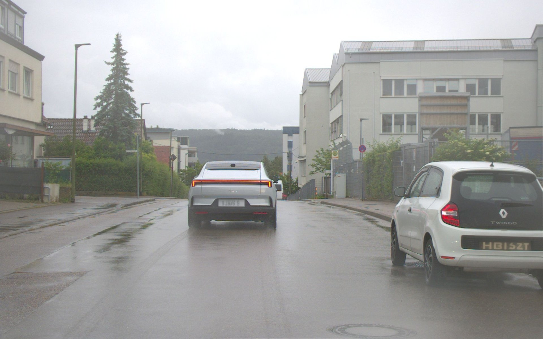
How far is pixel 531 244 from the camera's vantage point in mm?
11435

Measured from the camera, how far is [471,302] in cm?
1141

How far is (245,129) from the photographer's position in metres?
20.4

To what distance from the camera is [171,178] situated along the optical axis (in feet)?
251

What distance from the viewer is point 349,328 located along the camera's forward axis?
855 centimetres

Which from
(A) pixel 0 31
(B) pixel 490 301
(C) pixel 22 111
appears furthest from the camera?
(C) pixel 22 111

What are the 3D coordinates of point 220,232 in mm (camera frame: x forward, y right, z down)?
(20365, -1032, 1396)

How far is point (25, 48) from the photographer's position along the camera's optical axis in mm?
42889

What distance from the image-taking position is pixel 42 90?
46.7 meters

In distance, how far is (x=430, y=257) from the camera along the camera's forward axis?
12161 millimetres

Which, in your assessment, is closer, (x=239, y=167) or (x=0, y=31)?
(x=239, y=167)

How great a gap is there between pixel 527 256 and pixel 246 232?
964 centimetres

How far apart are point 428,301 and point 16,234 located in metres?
10.4

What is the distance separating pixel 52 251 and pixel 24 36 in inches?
1231

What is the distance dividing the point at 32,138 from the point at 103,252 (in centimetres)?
3317

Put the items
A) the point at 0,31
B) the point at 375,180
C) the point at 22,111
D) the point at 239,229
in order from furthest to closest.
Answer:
the point at 375,180 → the point at 22,111 → the point at 0,31 → the point at 239,229

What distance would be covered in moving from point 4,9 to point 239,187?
80.1ft

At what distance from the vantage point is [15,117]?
42239 mm

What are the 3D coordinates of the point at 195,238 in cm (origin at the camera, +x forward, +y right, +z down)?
(1805, -138, 134)

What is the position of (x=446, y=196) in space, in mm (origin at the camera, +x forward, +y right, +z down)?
(11958, 2186, 370)

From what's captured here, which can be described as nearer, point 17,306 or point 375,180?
point 17,306

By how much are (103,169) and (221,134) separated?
43624 mm

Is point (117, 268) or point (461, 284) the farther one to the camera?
point (117, 268)
